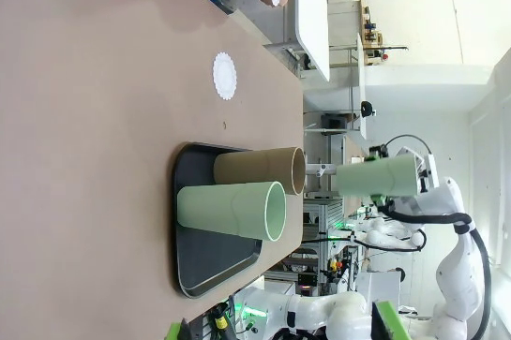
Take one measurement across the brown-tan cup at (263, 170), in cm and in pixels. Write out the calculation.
Actual size: about 16.3 cm
Opposite edges: (214, 170), (305, 170)
Apparent size = 305 - 214 = 91 px
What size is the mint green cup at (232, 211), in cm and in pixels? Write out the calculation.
Actual size: about 16.2 cm
Opposite edges: (177, 211), (285, 211)
Apparent size = 285 - 177 = 108 px
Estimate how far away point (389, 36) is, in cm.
387.1
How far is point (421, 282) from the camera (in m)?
4.755
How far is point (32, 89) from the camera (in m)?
0.252
